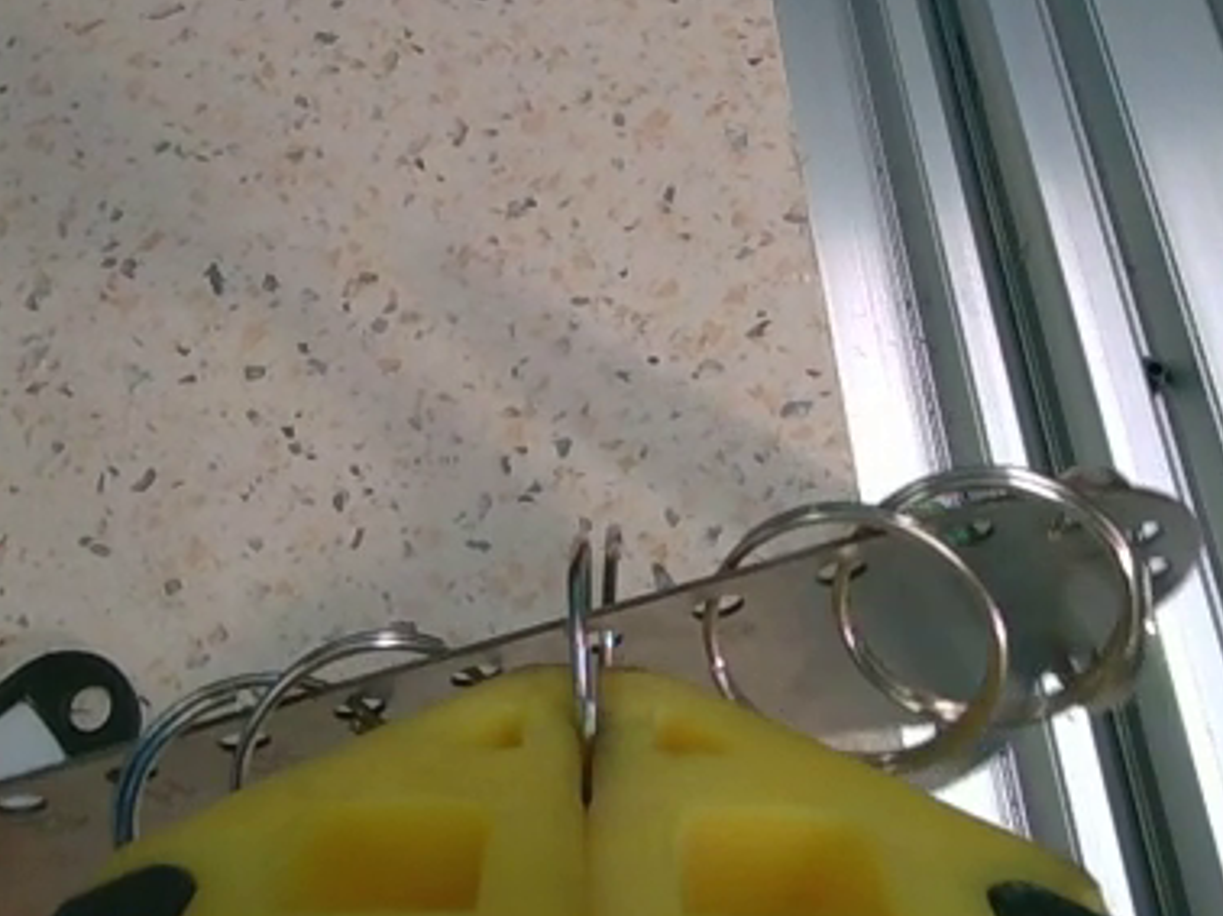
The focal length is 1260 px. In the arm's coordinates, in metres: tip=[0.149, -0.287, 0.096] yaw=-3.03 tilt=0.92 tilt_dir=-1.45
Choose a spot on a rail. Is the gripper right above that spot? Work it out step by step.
Rail: at (1059, 92)
Spot straight below the gripper: (604, 811)
Error right in the image ≈ 0.078 m
Error up in the image ≈ 0.114 m
Image right, in the arm's axes = (cos(yaw), sin(yaw)) = (cos(-3.03), sin(-3.03)) = (-0.994, -0.111)
Image up, in the arm's axes = (-sin(yaw), cos(yaw)) = (0.111, -0.994)
Move = error right × image right + error up × image up = 0.078 × (-0.994, -0.111) + 0.114 × (0.111, -0.994) = (-0.065, -0.122) m
Target = tip + move = (0.149, -0.287) + (-0.065, -0.122) = (0.084, -0.409) m
Distance to move = √((-0.065)² + (-0.122)²) = 0.138 m
Lined up (within 0.02 m)? 0.138 ≥ 0.02, so no
